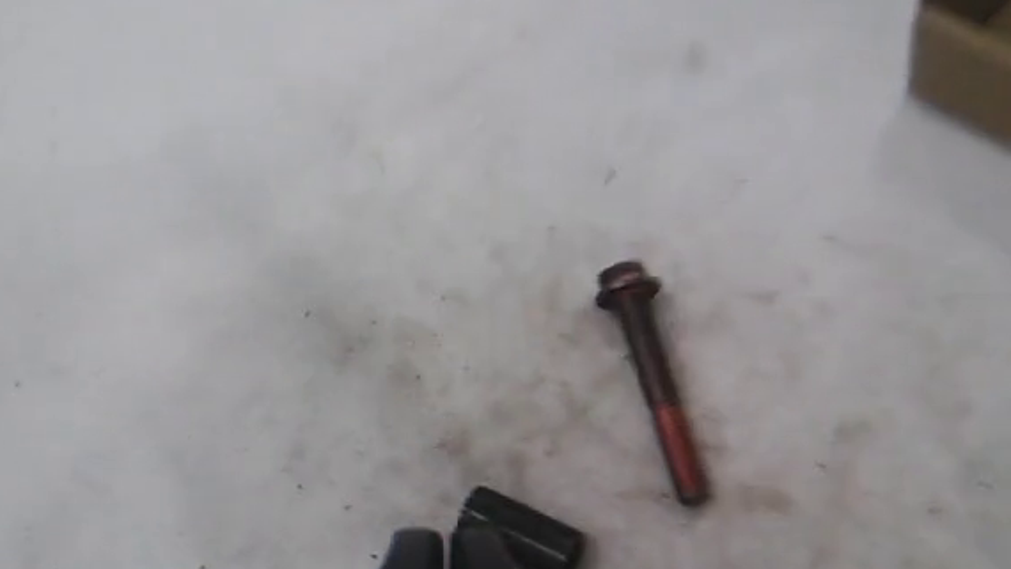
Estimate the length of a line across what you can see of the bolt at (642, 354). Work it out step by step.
Physical size ≈ 7.6 cm
Edges: (620, 262), (678, 498)
Size in pixels = sqrt((678 - 620)^2 + (498 - 262)^2) = 243 px
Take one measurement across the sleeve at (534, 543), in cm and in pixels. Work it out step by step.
Physical size ≈ 3.8 cm
Edges: (463, 508), (579, 566)
Size in pixels = sqrt((579 - 463)^2 + (566 - 508)^2) = 130 px
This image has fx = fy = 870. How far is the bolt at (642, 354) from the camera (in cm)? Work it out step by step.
Distance from the camera = focal length * physical size / size in pixels = 870 * 7.6 / 243 = 27.2 cm
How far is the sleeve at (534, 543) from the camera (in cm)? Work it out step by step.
Distance from the camera = focal length * physical size / size in pixels = 870 * 3.8 / 130 = 25.4 cm
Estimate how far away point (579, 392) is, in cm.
28.3
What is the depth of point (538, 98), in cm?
33.4
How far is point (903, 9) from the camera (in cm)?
29.6
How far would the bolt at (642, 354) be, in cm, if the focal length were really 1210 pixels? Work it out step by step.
Distance from the camera = focal length * physical size / size in pixels = 1210 * 7.6 / 243 = 37.8 cm
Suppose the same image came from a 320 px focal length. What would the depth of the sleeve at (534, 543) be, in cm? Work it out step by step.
Distance from the camera = focal length * physical size / size in pixels = 320 * 3.8 / 130 = 9.4 cm
